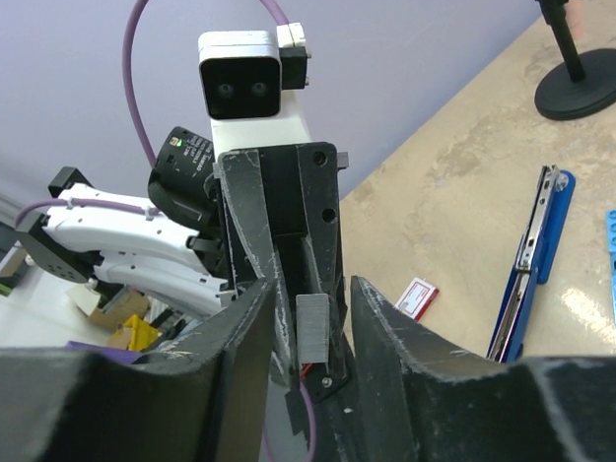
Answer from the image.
Estimate the distance from the camera to the spot at pixel (603, 227).
a: 40.6 centimeters
b: 23.2 centimeters
a
Is the spot at pixel (510, 446) located more distant from the camera compared to the spot at pixel (565, 280)?
a: No
b: Yes
a
Give an estimate of the distance between the spot at pixel (210, 71) and the spot at pixel (313, 438).
a: 73.8 centimeters
b: 45.7 centimeters
b
Farther one, the spot at pixel (109, 276) or the spot at pixel (210, 71)?
a: the spot at pixel (210, 71)
b: the spot at pixel (109, 276)
b
depth from camera for the spot at pixel (177, 132)
a: 29.0 centimeters
b: 42.5 centimeters
c: 62.4 centimeters
a
